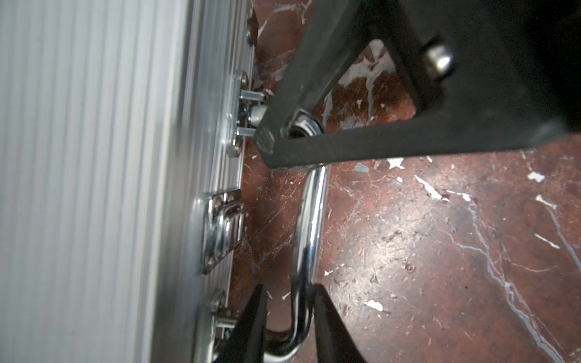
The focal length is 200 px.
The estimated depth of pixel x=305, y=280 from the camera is 87 mm.
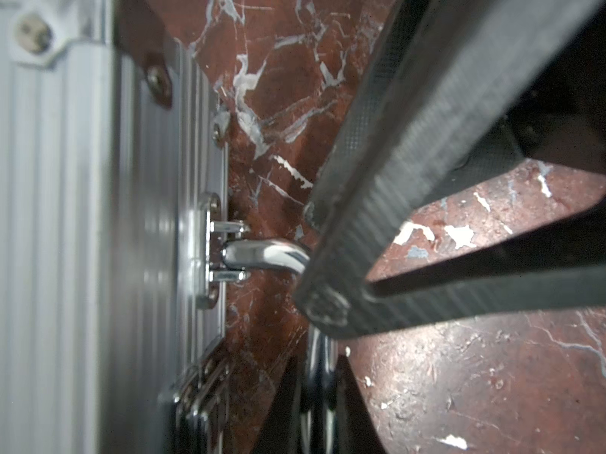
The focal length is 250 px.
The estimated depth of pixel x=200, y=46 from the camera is 114 mm.
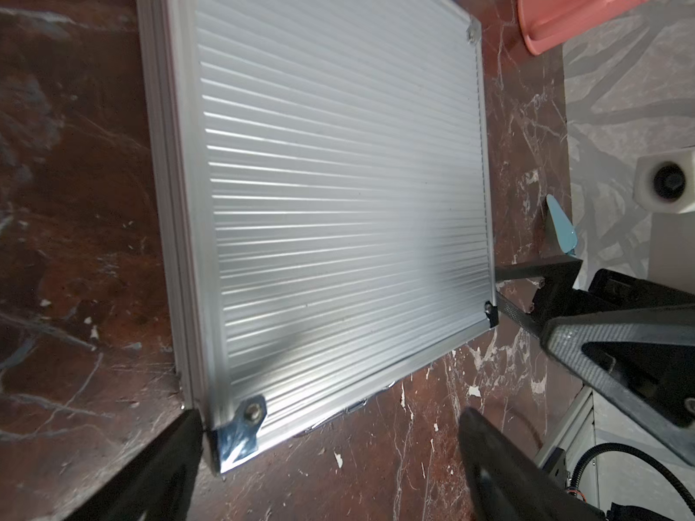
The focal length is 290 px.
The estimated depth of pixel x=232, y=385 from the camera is 98 mm.
